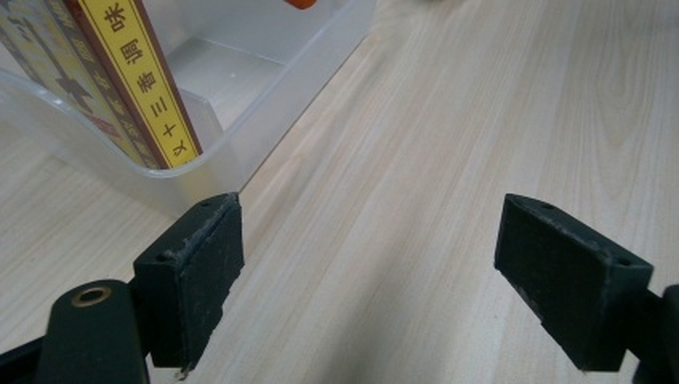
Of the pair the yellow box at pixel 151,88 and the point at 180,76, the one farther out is the point at 180,76.
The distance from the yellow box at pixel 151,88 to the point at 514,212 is 12.9 cm.
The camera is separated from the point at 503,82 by 24.6 cm.
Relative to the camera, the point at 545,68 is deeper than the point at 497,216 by 7.0 cm.
